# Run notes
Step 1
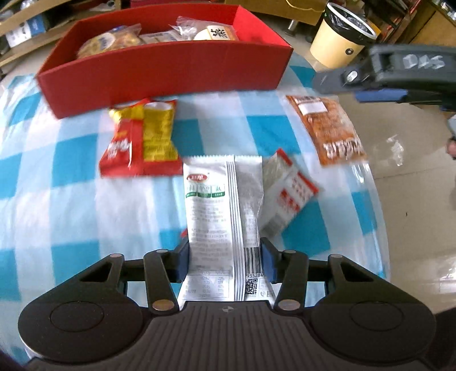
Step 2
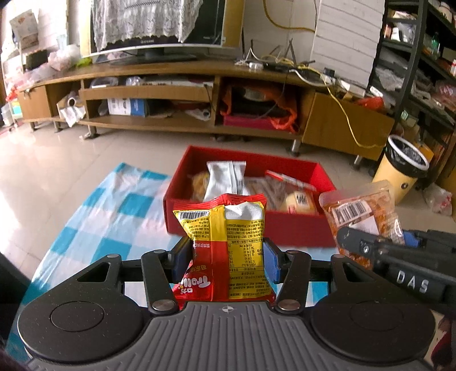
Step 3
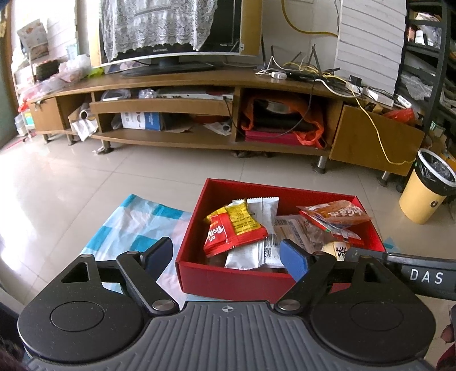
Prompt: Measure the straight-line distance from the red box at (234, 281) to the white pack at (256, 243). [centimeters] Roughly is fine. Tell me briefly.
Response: Roughly 5 centimetres in a straight line.

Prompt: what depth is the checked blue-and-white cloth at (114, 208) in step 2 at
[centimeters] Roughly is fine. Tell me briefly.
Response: 34 centimetres from the camera.

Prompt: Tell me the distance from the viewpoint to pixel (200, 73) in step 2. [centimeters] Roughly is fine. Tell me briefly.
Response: 75 centimetres or so.

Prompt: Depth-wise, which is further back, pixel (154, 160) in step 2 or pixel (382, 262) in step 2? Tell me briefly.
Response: Pixel (154, 160) in step 2 is deeper.

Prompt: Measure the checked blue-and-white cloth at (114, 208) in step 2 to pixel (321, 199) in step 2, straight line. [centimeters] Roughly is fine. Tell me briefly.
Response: Straight line: 33 centimetres.

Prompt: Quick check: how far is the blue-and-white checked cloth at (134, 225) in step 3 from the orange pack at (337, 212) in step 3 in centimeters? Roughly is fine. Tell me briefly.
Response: About 32 centimetres, straight-line.

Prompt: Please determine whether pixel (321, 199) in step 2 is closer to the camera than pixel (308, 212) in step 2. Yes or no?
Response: Yes

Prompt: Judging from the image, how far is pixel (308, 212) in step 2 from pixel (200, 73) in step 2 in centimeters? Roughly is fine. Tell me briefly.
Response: Around 71 centimetres.

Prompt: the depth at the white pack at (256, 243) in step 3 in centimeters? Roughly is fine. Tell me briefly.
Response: 24 centimetres.

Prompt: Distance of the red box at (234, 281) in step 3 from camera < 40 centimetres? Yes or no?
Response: Yes

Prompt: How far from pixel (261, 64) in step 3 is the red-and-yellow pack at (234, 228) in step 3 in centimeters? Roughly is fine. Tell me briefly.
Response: ~97 centimetres

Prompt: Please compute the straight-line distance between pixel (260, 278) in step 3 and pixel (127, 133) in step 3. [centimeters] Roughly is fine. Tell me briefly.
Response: 97 centimetres

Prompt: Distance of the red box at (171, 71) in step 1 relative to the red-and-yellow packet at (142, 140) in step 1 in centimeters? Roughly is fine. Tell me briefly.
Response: Around 8 centimetres, point to point.

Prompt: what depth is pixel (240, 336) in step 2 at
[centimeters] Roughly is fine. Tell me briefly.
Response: Approximately 5 centimetres.

